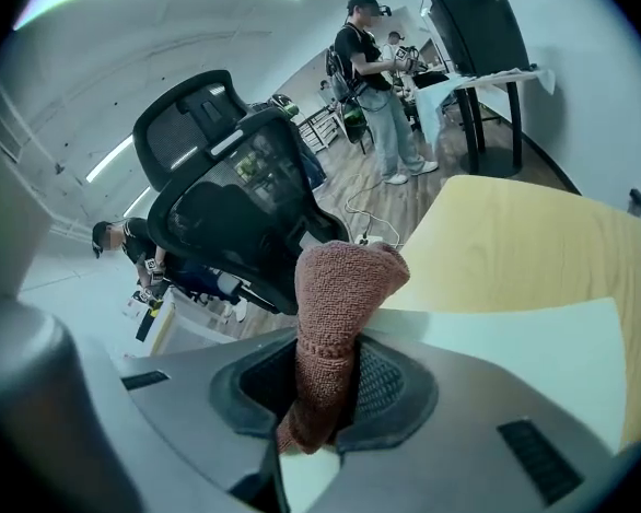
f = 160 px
Question: How much distance separates the camera from the spot at (327, 137)?
Options: 40.2 in | 172.1 in | 356.3 in | 83.1 in
Answer: 172.1 in

Question: What depth would a depth sensor at the camera report for the cloth at pixel (340, 296)?
Options: 1.8 in | 1.1 in | 3.0 in
Answer: 3.0 in

Question: How much farther from the camera is the spot at (252, 142) than the spot at (342, 284)?
Options: 11.3 in | 35.2 in | 19.9 in
Answer: 11.3 in

Question: how far away is the spot at (422, 153) from the camera in this shot
Options: 458.6 in | 58.5 in | 230.8 in | 116.2 in
Answer: 58.5 in

